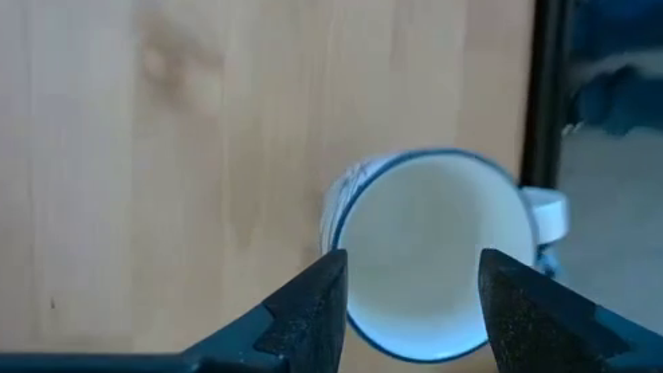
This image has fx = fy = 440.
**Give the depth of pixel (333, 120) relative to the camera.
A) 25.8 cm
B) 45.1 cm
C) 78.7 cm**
A

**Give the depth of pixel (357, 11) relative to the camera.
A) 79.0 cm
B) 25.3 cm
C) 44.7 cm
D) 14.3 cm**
B

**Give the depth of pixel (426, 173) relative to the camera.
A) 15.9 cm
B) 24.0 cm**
A

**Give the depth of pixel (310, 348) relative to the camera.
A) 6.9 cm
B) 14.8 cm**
A

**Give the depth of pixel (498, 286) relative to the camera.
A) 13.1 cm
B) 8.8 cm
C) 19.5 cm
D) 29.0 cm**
B

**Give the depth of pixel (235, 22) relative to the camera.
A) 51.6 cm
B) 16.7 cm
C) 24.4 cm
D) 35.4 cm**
C

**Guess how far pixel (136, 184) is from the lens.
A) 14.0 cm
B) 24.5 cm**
B

